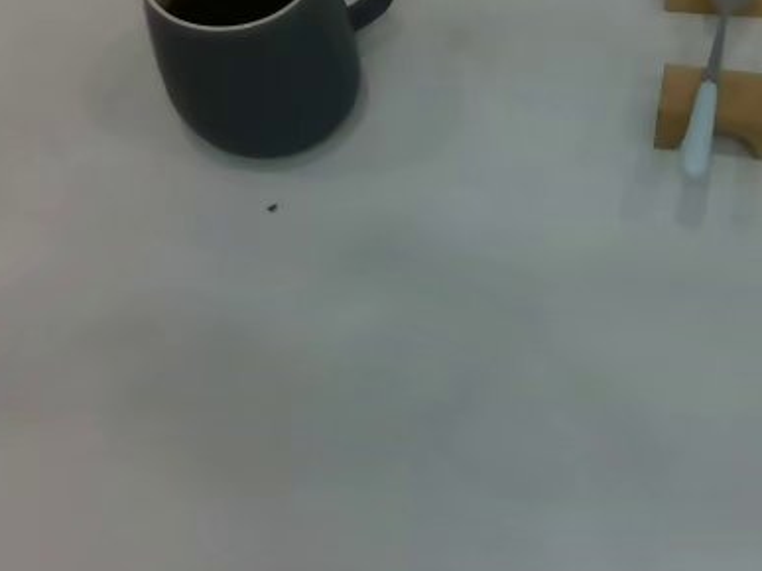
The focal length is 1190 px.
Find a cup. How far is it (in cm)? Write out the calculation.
Location: (258, 75)
Opposite edges: (148, 24), (357, 42)
Size in pixels = sqrt((357 - 148)^2 + (42 - 24)^2) = 210 px
Physical size ≈ 10.0 cm
Distance from the camera = focal length * physical size / size in pixels = 1190 * 10.0 / 210 = 56.7 cm
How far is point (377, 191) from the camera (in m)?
0.584
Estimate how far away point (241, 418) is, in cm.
52.3
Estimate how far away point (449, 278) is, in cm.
55.9
